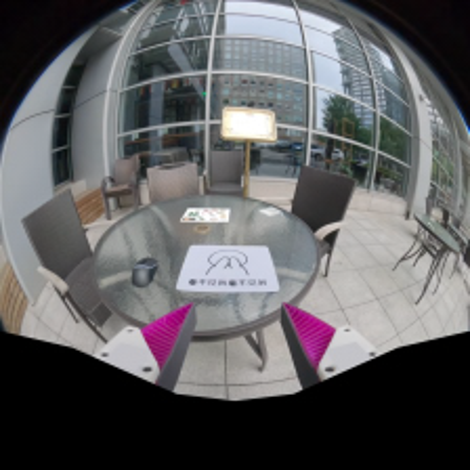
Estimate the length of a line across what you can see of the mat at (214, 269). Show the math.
Real size: about 26.7 cm
Edge pixels: (181, 269), (273, 269)
Size in the image = 273 - 181 = 92 px
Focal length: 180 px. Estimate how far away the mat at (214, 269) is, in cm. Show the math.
Depth = focal length * real size / size in the image = 180 * 26.7 / 92 = 52.2 cm
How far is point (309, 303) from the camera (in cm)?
131.6
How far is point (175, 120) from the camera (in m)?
2.658
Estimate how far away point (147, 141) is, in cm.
282.4
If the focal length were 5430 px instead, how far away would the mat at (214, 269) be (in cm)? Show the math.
Depth = focal length * real size / size in the image = 5430 * 26.7 / 92 = 1575.9 cm
